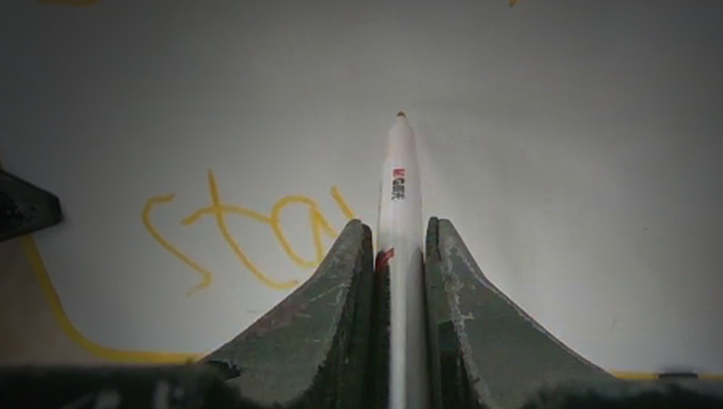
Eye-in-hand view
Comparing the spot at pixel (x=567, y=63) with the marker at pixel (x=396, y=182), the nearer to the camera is the marker at pixel (x=396, y=182).
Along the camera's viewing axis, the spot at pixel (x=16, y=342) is 38.7 cm out.
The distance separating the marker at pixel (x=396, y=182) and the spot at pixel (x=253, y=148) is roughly 10.1 cm.
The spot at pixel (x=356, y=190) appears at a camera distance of 25.3 cm.
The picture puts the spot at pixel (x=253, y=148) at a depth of 25.7 cm.
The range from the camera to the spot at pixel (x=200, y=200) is 27.6 cm.
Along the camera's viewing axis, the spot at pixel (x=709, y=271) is 22.5 cm out.
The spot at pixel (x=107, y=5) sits 24.4 cm from the camera.
